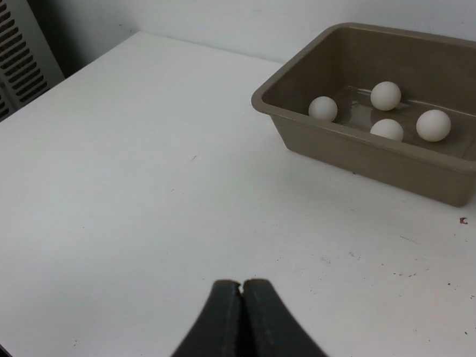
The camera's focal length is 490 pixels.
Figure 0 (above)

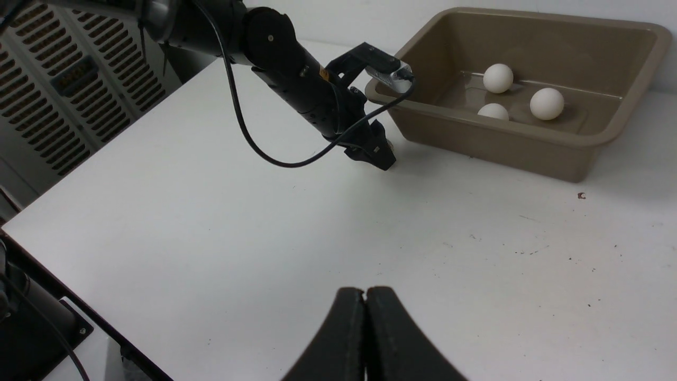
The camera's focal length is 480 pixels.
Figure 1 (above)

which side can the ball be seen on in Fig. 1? Right.
